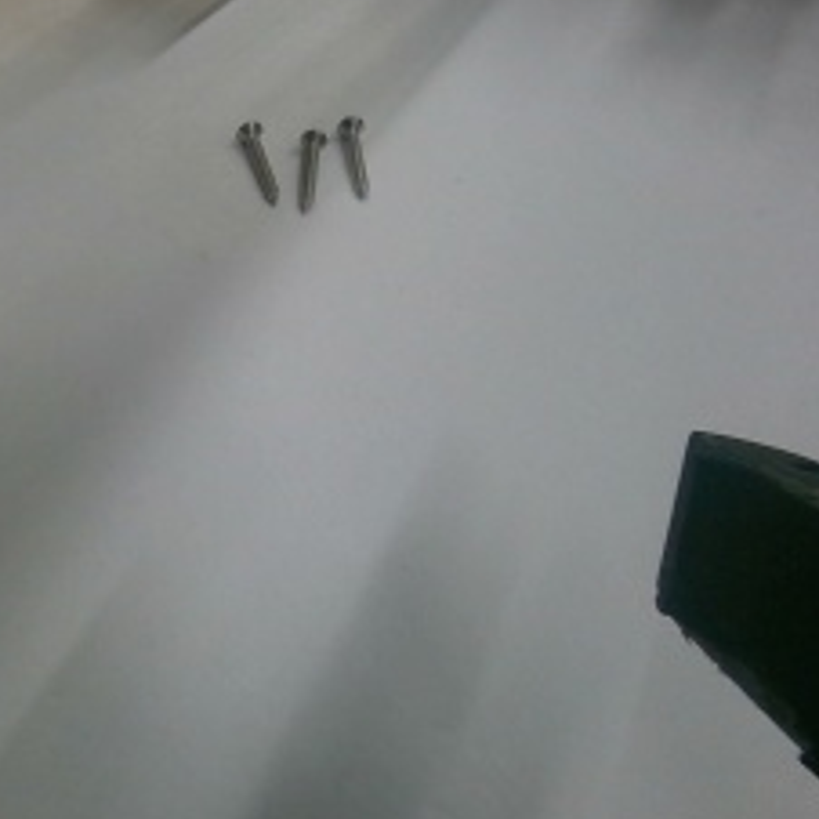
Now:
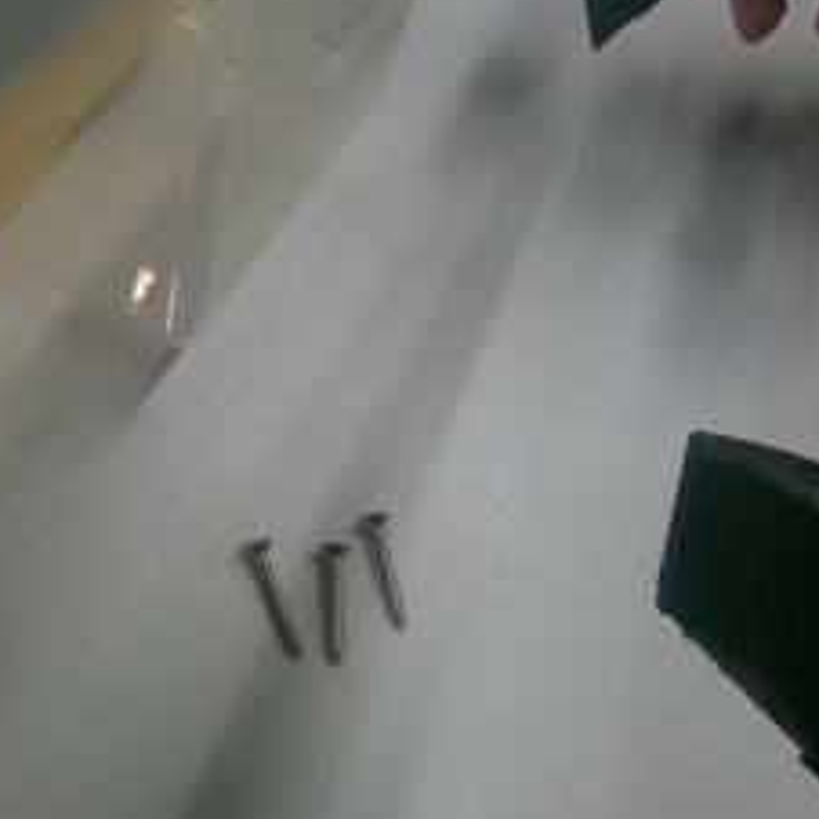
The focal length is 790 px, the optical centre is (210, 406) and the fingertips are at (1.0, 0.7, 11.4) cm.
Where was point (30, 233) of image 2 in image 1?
out of view
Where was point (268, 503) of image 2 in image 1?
[264, 112]
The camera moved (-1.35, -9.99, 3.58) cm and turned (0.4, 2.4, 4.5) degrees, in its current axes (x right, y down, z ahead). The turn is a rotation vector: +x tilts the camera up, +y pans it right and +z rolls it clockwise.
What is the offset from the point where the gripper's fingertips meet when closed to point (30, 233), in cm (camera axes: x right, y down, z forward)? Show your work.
Match in image 1: out of view, so can't triangulate
Depth ~ 21.1 cm
Right of the camera = (x - centre x) * depth / focal length = (30 - 210) * 21.1 / 790 = -4.8 cm
Down from the camera = (y - centre y) * depth / focal length = (233 - 406) * 21.1 / 790 = -4.6 cm
From the fingertips = (right, down, depth) - fingertips = (-4.8, -4.6, 21.1) - (1.0, 0.7, 11.4) = (-5.8, -5.3, 9.7) cm
If I closed now, would that point be between the fingertips? no
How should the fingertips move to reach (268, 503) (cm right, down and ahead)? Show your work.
Match in image 1: (264, 112)
Lens distortion: small
Without the rotation = (264, 112) rotated by (-0.4, -2.4, -4.5) degrees = (208, 117)
Parallax in y = 117 - 503 = -386 px
Pixels from centre = 117 - 406 = -289 px
Depth = (focal length * move down - pixels from centre * move ahead) / parallax = (790 * (-9.99) - (-289) * 3.58) / (-386) = (-7892.1 - (-1034.62)) / (-386) = -6857.48 / (-386) = 17.8 cm
Right of the camera = (x - centre x) * depth / focal length = (268 - 210) * 17.8 / 790 = 1.3 cm
Down from the camera = (y - centre y) * depth / focal length = (503 - 406) * 17.8 / 790 = 2.2 cm
From the fingertips = (right, down, depth) - fingertips = (1.3, 2.2, 17.8) - (1.0, 0.7, 11.4) = (0.3, 1.5, 6.4) cm
If I closed now, would that point be between the fingertips? no
